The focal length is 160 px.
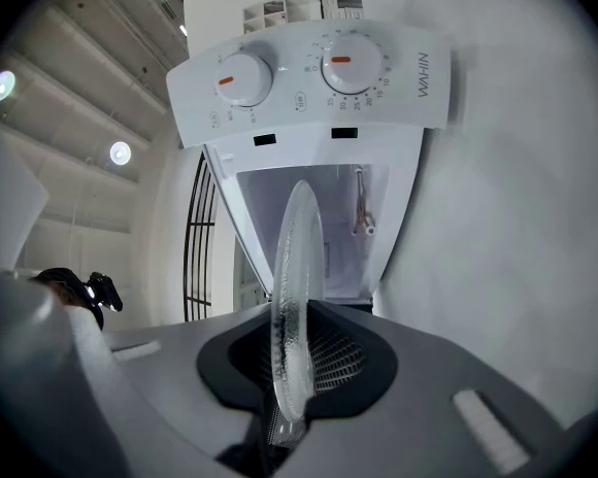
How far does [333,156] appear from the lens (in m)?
0.140

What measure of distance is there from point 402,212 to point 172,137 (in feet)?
17.326

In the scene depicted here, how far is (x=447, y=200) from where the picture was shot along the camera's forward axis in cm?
10.4

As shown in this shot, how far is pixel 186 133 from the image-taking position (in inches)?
4.45

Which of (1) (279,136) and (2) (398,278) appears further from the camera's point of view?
(2) (398,278)

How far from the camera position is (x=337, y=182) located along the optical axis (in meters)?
0.424

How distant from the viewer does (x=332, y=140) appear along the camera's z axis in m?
0.130

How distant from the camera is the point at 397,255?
21.4 centimetres

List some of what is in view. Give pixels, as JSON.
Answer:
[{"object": "control panel", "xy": [305, 83]}, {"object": "plate", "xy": [291, 299]}]

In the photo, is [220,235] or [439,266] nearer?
[439,266]

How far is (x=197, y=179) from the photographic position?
2.918m

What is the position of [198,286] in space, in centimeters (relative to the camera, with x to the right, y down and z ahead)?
(-197.7, 96.0, 274.1)

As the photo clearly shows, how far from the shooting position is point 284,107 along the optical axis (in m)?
0.094

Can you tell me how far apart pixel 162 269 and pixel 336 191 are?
13.181 feet

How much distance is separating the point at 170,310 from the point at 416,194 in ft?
14.060

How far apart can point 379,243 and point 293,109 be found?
20.0 cm

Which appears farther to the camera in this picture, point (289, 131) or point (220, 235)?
point (220, 235)

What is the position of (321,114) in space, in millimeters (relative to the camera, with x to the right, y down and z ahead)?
(16, -92, 96)
